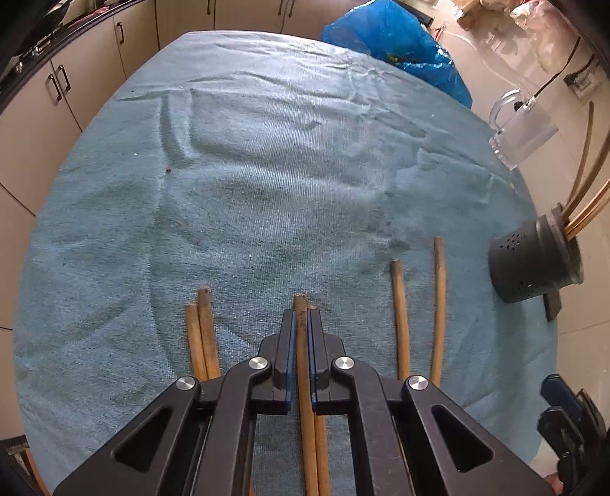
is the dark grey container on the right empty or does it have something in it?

it has some long thin sticks standing in it.

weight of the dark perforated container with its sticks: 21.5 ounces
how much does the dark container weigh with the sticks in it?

21.5 ounces

What's the camera depth reading for the table cloth near (x=267, y=172)? I need it in cm.

It's about 16.5 centimetres away.

Which of the surface at (x=205, y=304) or the surface at (x=359, y=139) is the shorter distance from the camera?

The surface at (x=205, y=304) is closer.

In terms of depth, which comes first from the camera: the surface at (x=124, y=211) or the surface at (x=406, y=176)?

The surface at (x=124, y=211), I think.

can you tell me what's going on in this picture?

a black two-fingered gripper is held over a blue cloth with several wooden sticks on it, with a dark container of sticks, a clear mug and a blue plastic bag nearby.

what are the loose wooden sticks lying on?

a blue cloth

